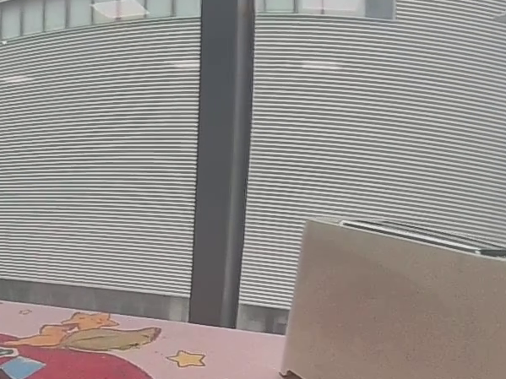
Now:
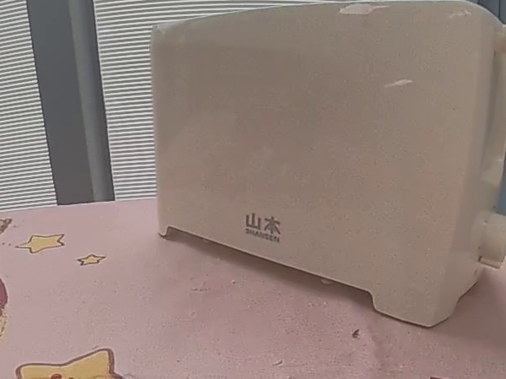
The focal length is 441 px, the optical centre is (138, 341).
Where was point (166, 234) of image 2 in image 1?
[286, 375]
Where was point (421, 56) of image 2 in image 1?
[491, 298]
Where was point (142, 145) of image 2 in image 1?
[271, 271]
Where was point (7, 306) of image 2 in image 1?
out of view
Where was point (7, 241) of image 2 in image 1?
[159, 350]
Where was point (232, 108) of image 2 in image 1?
[354, 299]
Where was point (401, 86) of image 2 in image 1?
[474, 317]
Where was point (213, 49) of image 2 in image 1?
[348, 252]
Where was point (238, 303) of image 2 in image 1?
out of view
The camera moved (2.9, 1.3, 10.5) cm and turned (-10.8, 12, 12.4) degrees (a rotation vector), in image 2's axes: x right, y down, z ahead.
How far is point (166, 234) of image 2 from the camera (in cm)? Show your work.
Match in image 1: (286, 375)
Lens distortion: small
Corrected for the turn = (286, 375) rotated by (10.8, -12, -12.4) degrees = (185, 271)
Shift in y = 271 − 234 = 37 px
Pixels from centre = 271 − 341 = -70 px
Depth = (focal length × move down − pixels from centre × move ahead) / shift = (441 × 1.3 − (-70) × 10.5) / 37 = (573.3 − (-735)) / 37 = 1308.3 / 37 = 35.4 cm
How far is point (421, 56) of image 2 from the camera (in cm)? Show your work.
Match in image 1: (491, 298)
Lens distortion: too large to triangulate
Depth ≈ 15.6 cm
